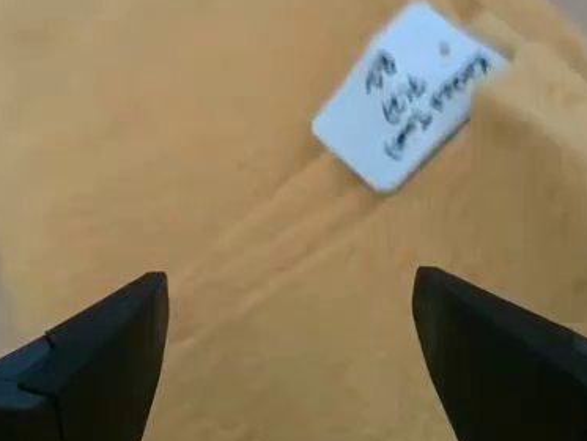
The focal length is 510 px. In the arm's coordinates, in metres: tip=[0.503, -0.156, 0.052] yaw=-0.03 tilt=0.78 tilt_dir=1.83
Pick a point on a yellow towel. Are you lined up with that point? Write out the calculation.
Yellow towel: pixel (213, 188)
Going straight down, the gripper lands at: (324, 330)
Offset right in the image ≈ -0.037 m
Offset up in the image ≈ 0.050 m
Image right, in the arm's axes = (cos(yaw), sin(yaw)) = (cos(-0.03), sin(-0.03)) = (1.000, -0.030)
Image up, in the arm's axes = (-sin(yaw), cos(yaw)) = (0.030, 1.000)
Move = offset right × image right + offset up × image up = -0.037 × (1.000, -0.030) + 0.050 × (0.030, 1.000) = (-0.035, 0.051) m
Goal = tip + move = (0.503, -0.156) + (-0.035, 0.051) = (0.468, -0.105) m
Length of the move = √((-0.035)² + 0.051²) = 0.062 m
Lined up (within 0.02 m)? 0.062 ≥ 0.02, so no
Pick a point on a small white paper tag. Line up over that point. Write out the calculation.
Small white paper tag: pixel (409, 96)
Going straight down, the gripper lands at: (324, 330)
Offset right in the image ≈ 0.031 m
Offset up in the image ≈ 0.065 m
Image right, in the arm's axes = (cos(yaw), sin(yaw)) = (cos(-0.03), sin(-0.03)) = (1.000, -0.030)
Image up, in the arm's axes = (-sin(yaw), cos(yaw)) = (0.030, 1.000)
Move = offset right × image right + offset up × image up = 0.031 × (1.000, -0.030) + 0.065 × (0.030, 1.000) = (0.033, 0.064) m
Goal = tip + move = (0.503, -0.156) + (0.033, 0.064) = (0.536, -0.092) m
Length of the move = √(0.033² + 0.064²) = 0.072 m
Lined up to begin with (within 0.02 m)? 0.072 ≥ 0.02, so no
